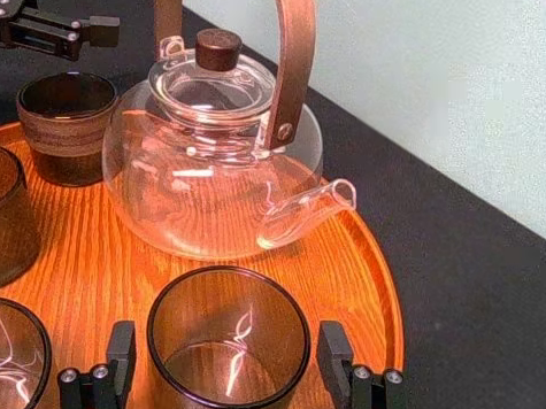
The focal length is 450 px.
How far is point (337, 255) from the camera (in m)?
0.297
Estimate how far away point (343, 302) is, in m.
0.268
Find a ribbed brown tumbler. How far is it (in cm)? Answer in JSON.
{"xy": [66, 129], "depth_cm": 30.0}
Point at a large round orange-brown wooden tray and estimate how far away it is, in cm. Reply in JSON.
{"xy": [366, 295], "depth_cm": 27.2}
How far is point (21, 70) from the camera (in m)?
0.475
